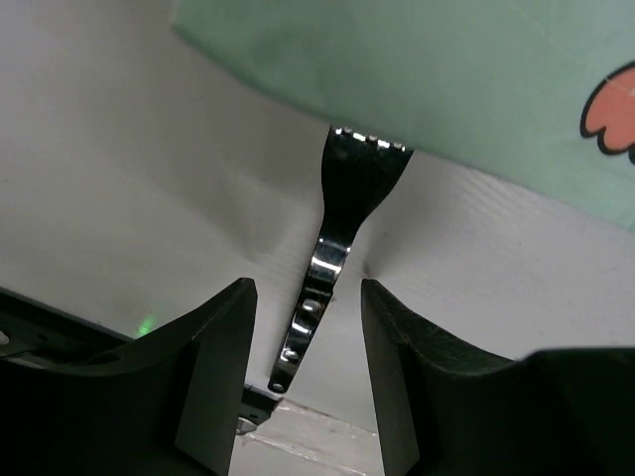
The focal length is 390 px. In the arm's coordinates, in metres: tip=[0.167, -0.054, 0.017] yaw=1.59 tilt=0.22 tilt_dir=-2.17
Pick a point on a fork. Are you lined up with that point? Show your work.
Fork: pixel (337, 229)
Going straight down, the gripper lands at: (307, 275)
Offset right in the image: about 0.011 m
Offset up in the image: about 0.026 m
Image right, in the arm's axes = (cos(yaw), sin(yaw)) = (cos(1.59), sin(1.59)) = (-0.019, 1.000)
Image up, in the arm's axes = (-sin(yaw), cos(yaw)) = (-1.000, -0.019)
Move = offset right * image right + offset up * image up = 0.011 * (-0.019, 1.000) + 0.026 * (-1.000, -0.019) = (-0.026, 0.011) m
Target = tip + move = (0.167, -0.054) + (-0.026, 0.011) = (0.141, -0.043) m
Length of the move = sqrt((-0.026)^2 + 0.011^2) = 0.028 m
Lined up (within 0.02 m)? 0.028 >= 0.02, so no
